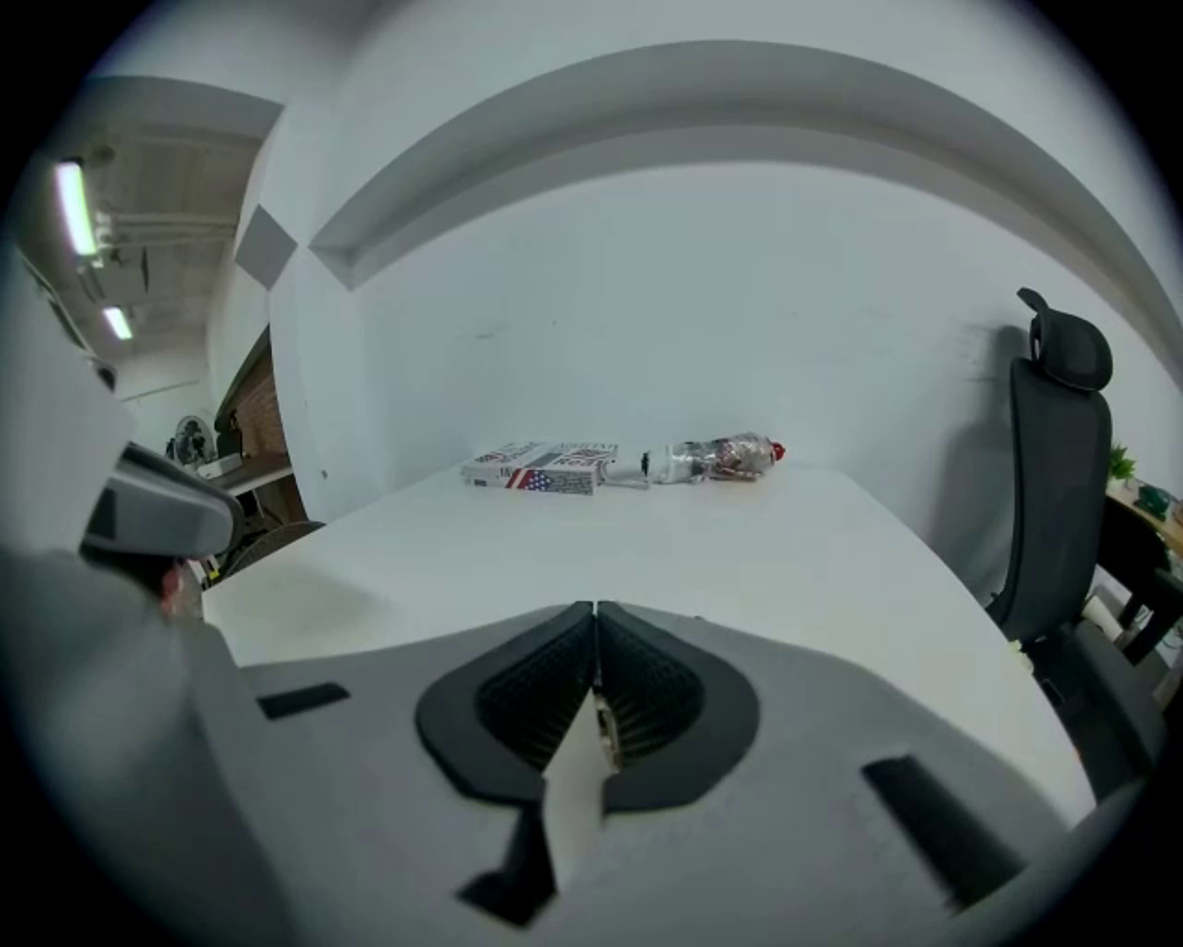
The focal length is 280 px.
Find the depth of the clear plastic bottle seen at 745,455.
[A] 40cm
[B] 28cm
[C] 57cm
A
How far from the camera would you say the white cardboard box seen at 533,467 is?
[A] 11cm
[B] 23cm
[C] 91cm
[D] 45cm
D
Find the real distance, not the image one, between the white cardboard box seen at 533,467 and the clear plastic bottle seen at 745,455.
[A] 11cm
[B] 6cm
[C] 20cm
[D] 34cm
D
